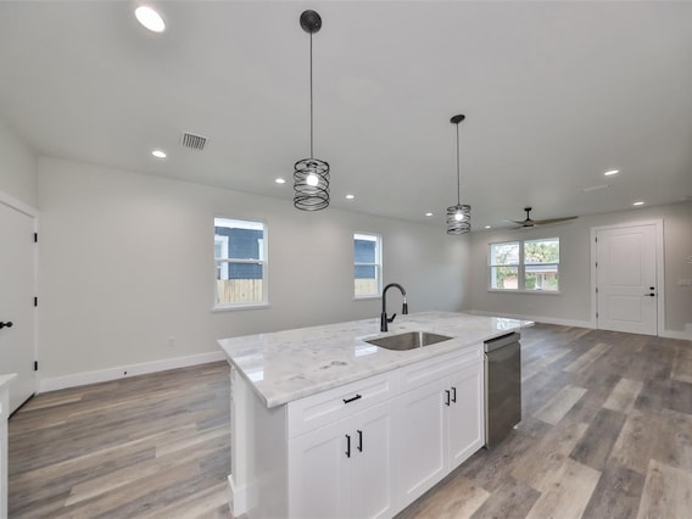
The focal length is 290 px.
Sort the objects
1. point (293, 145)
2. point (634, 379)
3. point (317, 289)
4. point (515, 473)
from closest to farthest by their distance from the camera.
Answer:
point (515, 473) < point (293, 145) < point (634, 379) < point (317, 289)

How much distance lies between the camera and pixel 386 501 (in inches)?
59.3

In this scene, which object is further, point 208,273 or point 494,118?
point 208,273

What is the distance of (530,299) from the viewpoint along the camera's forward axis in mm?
7573

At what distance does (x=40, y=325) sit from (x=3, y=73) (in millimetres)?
2637

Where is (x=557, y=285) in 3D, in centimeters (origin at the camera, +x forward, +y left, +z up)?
(713, -517, -64)

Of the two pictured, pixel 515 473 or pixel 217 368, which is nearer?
pixel 515 473

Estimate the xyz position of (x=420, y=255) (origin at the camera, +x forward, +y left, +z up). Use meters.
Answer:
(7.43, -1.92, 0.12)

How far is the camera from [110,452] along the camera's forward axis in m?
2.18

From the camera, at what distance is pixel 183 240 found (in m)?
4.09

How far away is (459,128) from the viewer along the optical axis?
2.68 m

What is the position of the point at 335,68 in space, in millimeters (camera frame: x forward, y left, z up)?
(1871, 70, 1247)

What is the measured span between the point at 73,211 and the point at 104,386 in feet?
6.97

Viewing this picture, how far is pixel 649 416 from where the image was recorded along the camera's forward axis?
2721 mm

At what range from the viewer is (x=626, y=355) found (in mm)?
4566

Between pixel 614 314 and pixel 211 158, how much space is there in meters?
8.21

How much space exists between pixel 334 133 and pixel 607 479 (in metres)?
3.33

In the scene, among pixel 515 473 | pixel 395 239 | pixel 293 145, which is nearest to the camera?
pixel 515 473

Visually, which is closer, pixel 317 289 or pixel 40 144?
pixel 40 144

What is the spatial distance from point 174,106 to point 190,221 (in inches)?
85.9

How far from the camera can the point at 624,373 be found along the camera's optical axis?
3.80 metres

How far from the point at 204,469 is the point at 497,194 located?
5156 mm

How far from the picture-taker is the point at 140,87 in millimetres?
2045
